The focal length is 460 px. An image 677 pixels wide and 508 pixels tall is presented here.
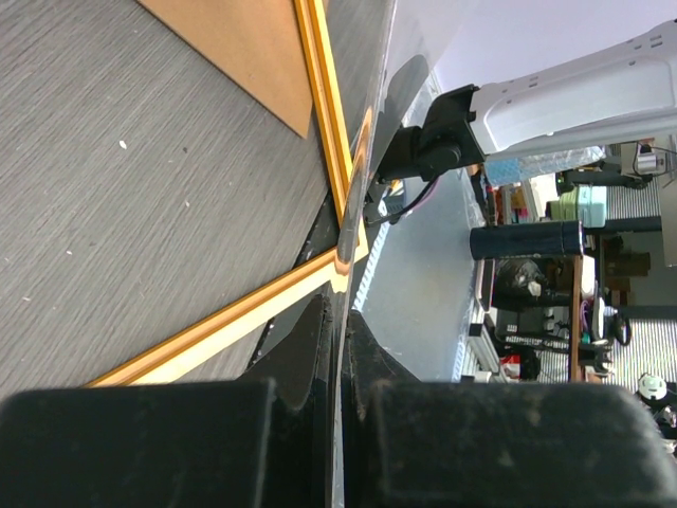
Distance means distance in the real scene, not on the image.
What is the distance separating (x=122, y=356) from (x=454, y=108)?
40.7 cm

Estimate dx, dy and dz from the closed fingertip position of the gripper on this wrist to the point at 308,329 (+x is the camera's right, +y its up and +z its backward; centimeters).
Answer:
(-0.8, 0.0, 3.6)

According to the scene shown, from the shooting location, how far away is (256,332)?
0.402 metres

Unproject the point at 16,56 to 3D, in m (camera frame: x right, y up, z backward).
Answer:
(-0.178, 0.109, -0.255)

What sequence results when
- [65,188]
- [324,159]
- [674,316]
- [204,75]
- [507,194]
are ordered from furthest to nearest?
[674,316], [507,194], [324,159], [204,75], [65,188]

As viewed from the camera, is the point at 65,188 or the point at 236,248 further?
the point at 236,248

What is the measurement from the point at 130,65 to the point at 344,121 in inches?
11.09

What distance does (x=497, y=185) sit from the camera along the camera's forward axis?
1011mm

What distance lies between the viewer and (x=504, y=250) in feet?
2.958

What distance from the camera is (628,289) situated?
4129mm

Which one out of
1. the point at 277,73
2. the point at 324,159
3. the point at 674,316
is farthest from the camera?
the point at 674,316

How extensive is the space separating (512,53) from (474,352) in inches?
22.08

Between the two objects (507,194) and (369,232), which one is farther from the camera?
(507,194)

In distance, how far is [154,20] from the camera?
0.331 meters

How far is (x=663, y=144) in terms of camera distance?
3.103 feet

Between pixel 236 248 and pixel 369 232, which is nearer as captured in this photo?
pixel 236 248

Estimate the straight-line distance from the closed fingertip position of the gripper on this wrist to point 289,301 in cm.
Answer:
27.9

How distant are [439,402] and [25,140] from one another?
299mm

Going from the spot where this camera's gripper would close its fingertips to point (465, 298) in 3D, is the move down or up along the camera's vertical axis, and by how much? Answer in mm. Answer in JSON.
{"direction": "down", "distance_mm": 70}

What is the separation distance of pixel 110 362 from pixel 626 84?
1.563 feet

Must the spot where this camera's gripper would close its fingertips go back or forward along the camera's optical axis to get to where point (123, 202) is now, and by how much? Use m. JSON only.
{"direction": "forward", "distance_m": 0.155}

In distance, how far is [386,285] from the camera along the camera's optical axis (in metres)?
0.614

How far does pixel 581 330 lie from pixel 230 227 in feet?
9.417

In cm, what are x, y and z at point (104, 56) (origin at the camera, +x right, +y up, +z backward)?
(-15.2, 12.8, -29.9)

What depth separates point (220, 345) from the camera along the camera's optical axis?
349 mm

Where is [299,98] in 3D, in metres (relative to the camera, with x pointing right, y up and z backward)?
(-0.039, 0.158, -0.467)

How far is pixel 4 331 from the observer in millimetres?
244
